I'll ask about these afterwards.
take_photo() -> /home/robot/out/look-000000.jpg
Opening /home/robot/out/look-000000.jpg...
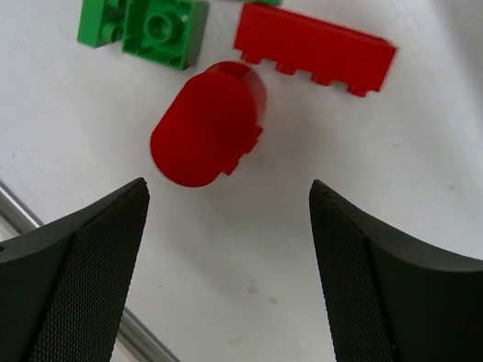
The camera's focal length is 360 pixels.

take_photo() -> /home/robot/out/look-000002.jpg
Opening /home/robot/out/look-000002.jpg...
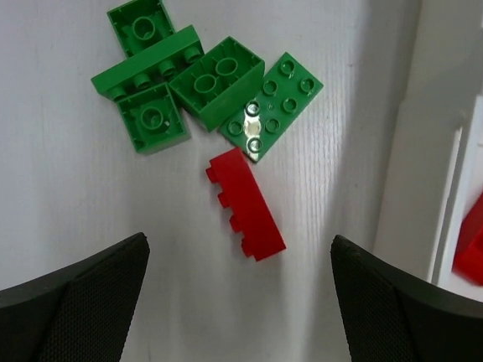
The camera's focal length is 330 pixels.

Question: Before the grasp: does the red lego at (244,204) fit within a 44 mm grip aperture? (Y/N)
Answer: Y.

